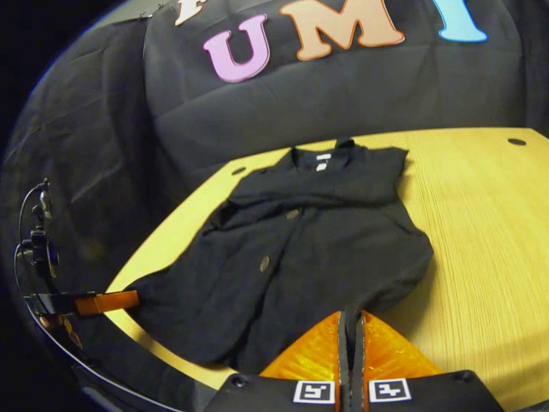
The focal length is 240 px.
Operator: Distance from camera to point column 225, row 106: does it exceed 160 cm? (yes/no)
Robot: No.
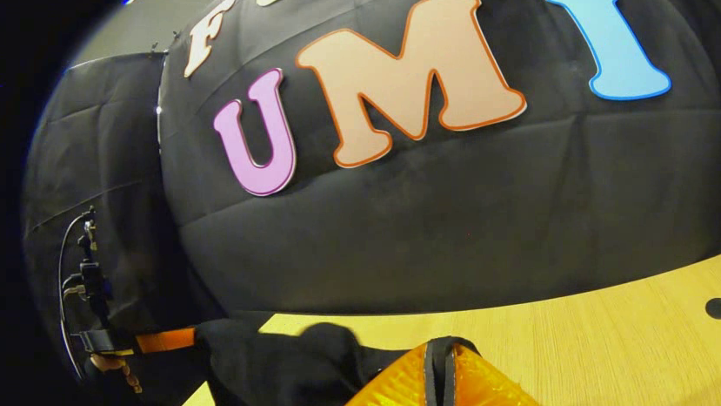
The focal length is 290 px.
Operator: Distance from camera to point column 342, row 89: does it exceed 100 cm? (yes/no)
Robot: No.
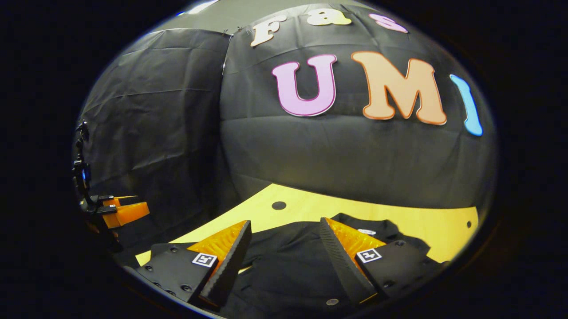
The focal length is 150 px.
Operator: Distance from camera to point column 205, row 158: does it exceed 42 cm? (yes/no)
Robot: Yes.
